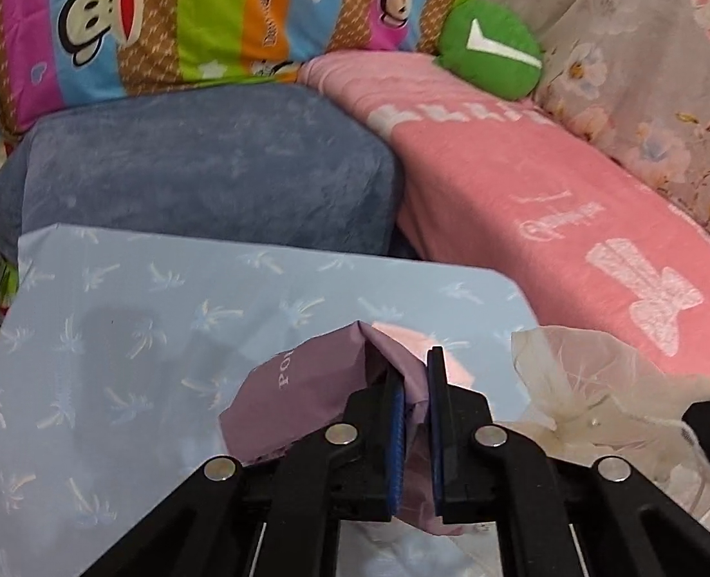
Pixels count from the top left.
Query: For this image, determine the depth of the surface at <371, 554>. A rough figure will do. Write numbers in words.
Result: twenty-seven centimetres
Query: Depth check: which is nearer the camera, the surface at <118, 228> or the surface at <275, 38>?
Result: the surface at <118, 228>
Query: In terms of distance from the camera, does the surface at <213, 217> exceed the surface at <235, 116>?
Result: no
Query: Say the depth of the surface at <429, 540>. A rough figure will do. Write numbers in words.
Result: twenty-eight centimetres
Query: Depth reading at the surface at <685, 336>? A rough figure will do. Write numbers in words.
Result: forty-six centimetres
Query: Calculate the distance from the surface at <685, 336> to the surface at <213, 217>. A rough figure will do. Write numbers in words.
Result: seventy-seven centimetres
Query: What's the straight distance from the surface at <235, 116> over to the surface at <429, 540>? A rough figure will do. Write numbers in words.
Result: seventy-eight centimetres
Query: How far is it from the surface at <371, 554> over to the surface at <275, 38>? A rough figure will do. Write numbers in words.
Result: ninety-six centimetres
